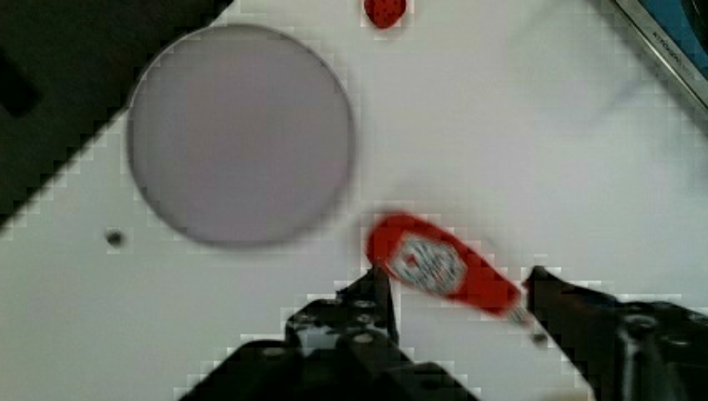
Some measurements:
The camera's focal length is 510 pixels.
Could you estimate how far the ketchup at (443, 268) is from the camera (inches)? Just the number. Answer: 21.3
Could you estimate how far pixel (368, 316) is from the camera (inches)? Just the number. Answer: 4.9
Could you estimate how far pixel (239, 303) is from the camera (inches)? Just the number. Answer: 21.6
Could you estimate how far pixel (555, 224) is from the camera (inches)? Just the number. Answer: 22.1
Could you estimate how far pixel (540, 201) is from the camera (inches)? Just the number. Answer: 22.1
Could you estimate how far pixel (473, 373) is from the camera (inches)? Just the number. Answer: 22.2
